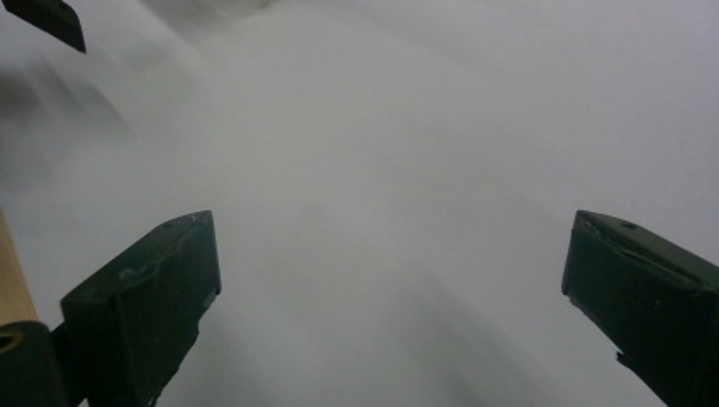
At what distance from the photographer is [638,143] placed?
0.573ft

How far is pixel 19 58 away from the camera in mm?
263

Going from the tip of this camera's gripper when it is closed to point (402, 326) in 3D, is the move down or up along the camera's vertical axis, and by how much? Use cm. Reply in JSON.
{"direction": "down", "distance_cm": 4.0}

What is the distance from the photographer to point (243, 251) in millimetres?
164

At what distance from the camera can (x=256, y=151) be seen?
19.4 centimetres

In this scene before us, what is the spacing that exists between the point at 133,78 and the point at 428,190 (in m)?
0.204

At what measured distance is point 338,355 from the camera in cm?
13.6

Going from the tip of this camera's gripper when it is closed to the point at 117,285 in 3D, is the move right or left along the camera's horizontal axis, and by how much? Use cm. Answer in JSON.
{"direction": "left", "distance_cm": 4.8}

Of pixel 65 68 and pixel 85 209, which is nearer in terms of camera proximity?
pixel 85 209

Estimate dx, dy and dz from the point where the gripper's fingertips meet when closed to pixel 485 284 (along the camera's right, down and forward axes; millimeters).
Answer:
(41, 25, 32)

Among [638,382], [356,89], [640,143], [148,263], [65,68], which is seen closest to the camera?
[148,263]

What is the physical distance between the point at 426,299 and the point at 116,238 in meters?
0.146

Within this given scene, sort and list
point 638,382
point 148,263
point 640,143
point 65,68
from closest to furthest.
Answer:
point 148,263 → point 638,382 → point 640,143 → point 65,68

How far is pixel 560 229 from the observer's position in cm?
15.4

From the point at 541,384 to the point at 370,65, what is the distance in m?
0.184

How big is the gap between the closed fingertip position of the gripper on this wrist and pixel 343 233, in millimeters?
54

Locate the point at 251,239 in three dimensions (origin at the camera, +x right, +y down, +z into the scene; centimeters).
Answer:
(-4.8, 1.7, 16.6)

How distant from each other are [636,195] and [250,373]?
176 millimetres

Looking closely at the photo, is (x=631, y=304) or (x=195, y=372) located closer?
(x=631, y=304)

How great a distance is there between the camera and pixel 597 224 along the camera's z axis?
8.0cm

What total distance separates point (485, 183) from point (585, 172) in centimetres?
4.6

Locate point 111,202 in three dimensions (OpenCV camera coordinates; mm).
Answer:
(-126, 0, 186)

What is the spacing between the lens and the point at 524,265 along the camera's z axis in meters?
0.147

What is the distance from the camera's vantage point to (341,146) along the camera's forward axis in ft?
0.625

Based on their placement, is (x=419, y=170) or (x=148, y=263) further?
(x=419, y=170)

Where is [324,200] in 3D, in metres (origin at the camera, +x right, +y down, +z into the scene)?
(-0.016, -0.001, 0.174)

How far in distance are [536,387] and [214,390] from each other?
113 mm
